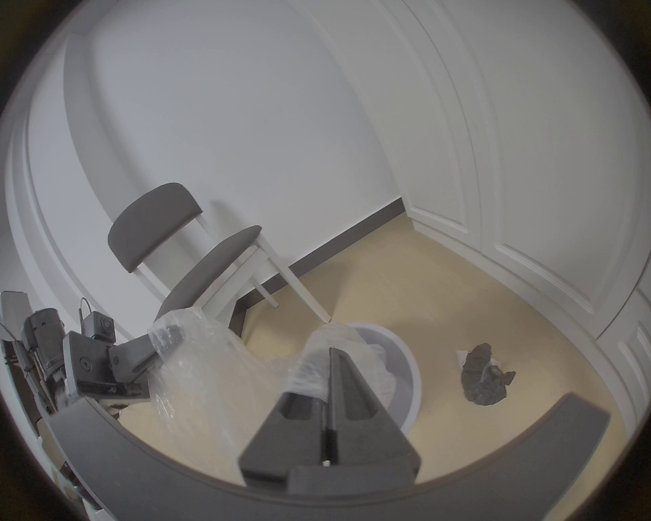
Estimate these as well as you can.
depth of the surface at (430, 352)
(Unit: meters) It's roughly 0.388 meters from the lens.
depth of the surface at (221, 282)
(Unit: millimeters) Maybe 390 millimeters.
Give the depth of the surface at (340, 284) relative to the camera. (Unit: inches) I'd estimate 31.1 inches.
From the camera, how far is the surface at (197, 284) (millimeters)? 331 millimeters from the camera.
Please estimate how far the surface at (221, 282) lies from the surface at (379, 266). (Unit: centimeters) 60.5 centimeters or so.
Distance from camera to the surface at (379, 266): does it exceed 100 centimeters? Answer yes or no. no
